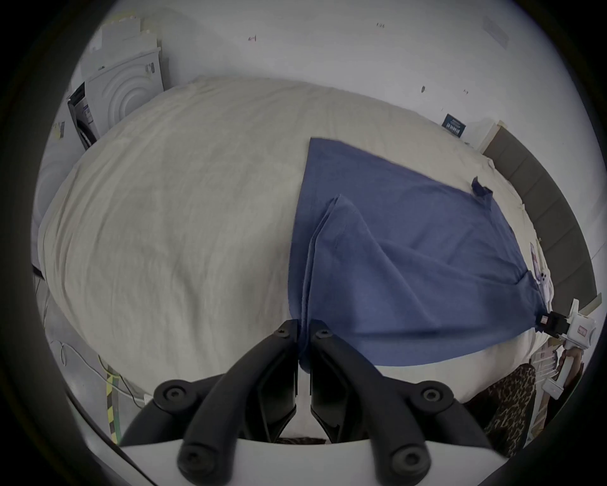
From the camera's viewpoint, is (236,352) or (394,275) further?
(394,275)

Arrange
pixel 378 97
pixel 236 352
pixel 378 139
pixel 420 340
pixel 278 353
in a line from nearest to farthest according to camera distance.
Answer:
1. pixel 278 353
2. pixel 236 352
3. pixel 420 340
4. pixel 378 139
5. pixel 378 97

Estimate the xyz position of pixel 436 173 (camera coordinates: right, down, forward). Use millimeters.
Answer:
(309, -163, 324)

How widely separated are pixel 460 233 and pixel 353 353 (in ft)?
0.974

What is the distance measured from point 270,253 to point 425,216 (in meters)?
0.232

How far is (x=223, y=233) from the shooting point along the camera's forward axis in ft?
0.581

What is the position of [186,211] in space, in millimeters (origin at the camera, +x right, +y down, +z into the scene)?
(-142, -39, 184)

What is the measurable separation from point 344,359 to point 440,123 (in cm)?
134.1

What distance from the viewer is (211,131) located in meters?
0.278

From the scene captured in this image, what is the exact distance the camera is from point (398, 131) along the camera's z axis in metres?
0.413

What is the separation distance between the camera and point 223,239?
17.4 cm

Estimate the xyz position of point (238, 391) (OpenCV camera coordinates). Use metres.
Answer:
(-0.022, 0.051, 0.045)

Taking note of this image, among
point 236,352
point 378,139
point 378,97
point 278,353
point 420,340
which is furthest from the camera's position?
point 378,97

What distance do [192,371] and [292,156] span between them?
299 mm

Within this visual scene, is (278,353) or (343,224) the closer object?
(278,353)

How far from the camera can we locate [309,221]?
0.198m

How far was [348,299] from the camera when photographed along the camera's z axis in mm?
160

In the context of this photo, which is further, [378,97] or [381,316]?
[378,97]

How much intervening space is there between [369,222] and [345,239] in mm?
46

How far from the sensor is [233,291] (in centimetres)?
15.0

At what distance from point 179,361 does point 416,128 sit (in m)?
0.852

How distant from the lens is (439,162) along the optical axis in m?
0.367

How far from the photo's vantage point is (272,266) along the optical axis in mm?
168
